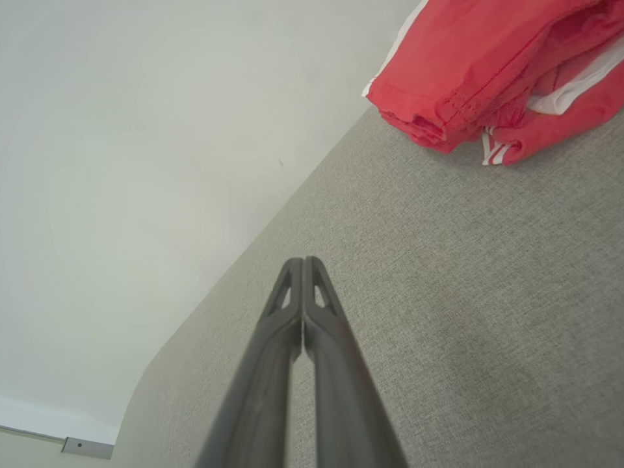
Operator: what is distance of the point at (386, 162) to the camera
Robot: 333 mm
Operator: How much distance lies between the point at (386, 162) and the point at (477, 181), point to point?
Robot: 126 mm
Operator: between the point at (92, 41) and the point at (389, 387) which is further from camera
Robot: the point at (92, 41)
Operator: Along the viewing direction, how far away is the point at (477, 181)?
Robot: 218 mm
